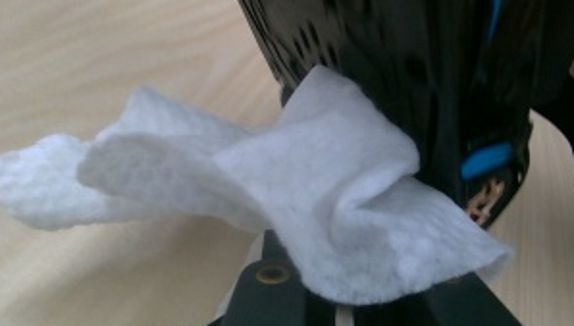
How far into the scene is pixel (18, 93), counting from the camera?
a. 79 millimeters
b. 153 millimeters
b.
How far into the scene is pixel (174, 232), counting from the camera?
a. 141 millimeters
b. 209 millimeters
a.
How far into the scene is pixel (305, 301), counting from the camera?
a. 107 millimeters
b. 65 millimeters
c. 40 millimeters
b.
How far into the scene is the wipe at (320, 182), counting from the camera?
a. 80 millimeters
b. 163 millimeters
a.
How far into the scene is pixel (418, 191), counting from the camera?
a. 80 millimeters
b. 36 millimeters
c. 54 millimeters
a.
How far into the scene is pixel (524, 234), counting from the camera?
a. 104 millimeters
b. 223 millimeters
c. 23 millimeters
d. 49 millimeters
b.
